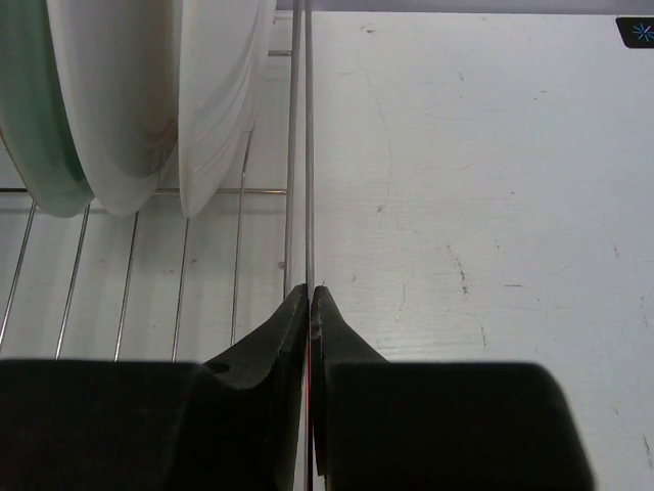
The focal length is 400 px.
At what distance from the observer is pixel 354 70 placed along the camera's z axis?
30.7 centimetres

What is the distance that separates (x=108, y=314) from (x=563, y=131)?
0.334 m

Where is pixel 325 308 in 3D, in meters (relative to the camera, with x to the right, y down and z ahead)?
(-0.001, 0.017, 0.118)

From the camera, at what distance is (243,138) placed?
0.281 metres

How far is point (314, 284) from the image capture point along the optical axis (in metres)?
0.246

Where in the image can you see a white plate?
(124, 102)

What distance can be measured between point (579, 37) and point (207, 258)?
0.344m

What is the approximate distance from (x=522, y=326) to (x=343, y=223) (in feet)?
0.415

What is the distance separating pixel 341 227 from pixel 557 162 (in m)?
0.164

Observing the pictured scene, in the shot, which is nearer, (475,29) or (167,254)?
(167,254)

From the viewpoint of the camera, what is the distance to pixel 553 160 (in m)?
0.284

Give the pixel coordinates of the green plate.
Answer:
(31, 114)

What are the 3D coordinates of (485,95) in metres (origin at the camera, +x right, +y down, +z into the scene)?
(0.120, -0.118, 0.302)

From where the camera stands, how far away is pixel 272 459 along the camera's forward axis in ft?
0.209

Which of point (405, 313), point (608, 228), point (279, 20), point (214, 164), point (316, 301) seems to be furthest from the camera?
point (279, 20)

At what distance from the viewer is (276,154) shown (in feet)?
0.911

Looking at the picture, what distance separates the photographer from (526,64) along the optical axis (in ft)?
1.031

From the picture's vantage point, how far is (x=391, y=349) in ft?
0.768

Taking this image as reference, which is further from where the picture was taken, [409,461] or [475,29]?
[475,29]
